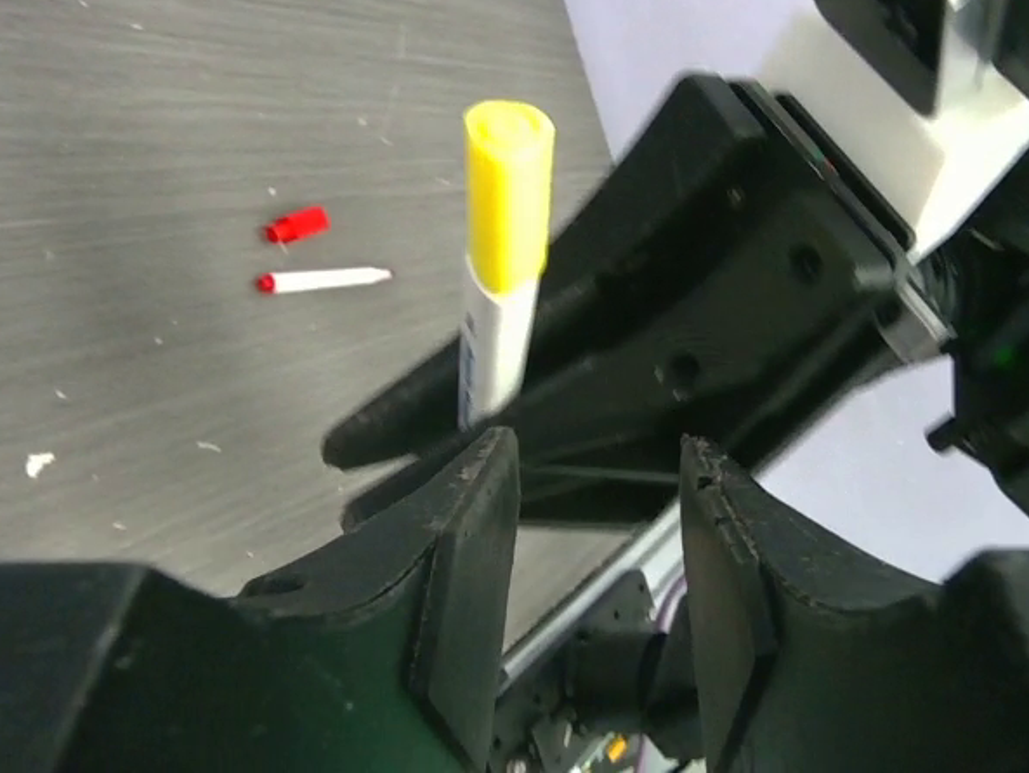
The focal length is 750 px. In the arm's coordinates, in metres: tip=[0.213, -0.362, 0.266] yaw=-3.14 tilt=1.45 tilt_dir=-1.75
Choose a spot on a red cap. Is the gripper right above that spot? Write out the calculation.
Red cap: pixel (304, 224)
Going straight down, the gripper lands at: (50, 582)
Offset right in the image ~ 0.052 m
Offset up in the image ~ 0.187 m
Image right, in the arm's axes = (cos(yaw), sin(yaw)) = (cos(-3.14), sin(-3.14)) = (-1.000, -0.002)
Image up, in the arm's axes = (-sin(yaw), cos(yaw)) = (0.002, -1.000)
Move = offset right * image right + offset up * image up = 0.052 * (-1.000, -0.002) + 0.187 * (0.002, -1.000) = (-0.052, -0.187) m
New position = tip + move = (0.213, -0.362) + (-0.052, -0.187) = (0.161, -0.549) m
Distance to move = sqrt((-0.052)**2 + (-0.187)**2) = 0.194 m
Lined up (within 0.02 m)? 0.194 >= 0.02, so no
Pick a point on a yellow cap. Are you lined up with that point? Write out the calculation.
Yellow cap: pixel (509, 129)
Going straight down, the gripper lands at: (50, 582)
Offset right in the image ~ -0.058 m, after correcting for the viewing angle (in raw pixels, the point is right of the landing spot)
Offset up in the image ~ 0.024 m
Image right, in the arm's axes = (cos(yaw), sin(yaw)) = (cos(-3.14), sin(-3.14)) = (-1.000, -0.002)
Image up, in the arm's axes = (-sin(yaw), cos(yaw)) = (0.002, -1.000)
Move = offset right * image right + offset up * image up = -0.058 * (-1.000, -0.002) + 0.024 * (0.002, -1.000) = (0.058, -0.024) m
New position = tip + move = (0.213, -0.362) + (0.058, -0.024) = (0.271, -0.386) m
Distance to move = sqrt(0.058**2 + (-0.024)**2) = 0.063 m
Lined up (within 0.02 m)? 0.063 >= 0.02, so no
